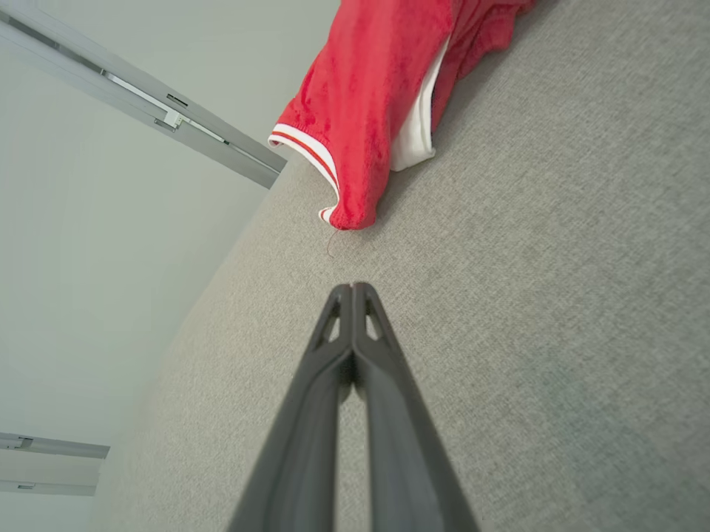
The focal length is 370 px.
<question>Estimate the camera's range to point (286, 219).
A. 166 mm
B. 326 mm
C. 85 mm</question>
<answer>B.</answer>
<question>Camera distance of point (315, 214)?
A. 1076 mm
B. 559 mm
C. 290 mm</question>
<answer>C.</answer>
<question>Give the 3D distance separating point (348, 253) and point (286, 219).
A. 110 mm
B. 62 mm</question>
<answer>A.</answer>
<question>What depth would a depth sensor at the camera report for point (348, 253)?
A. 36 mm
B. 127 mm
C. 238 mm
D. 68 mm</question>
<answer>C.</answer>
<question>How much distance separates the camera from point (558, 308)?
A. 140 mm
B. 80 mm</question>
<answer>A.</answer>
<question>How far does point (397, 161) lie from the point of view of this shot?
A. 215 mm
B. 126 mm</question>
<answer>A.</answer>
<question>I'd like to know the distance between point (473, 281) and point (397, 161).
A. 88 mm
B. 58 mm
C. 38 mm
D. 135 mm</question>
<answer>A.</answer>
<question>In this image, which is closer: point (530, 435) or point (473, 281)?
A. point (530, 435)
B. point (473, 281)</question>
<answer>A.</answer>
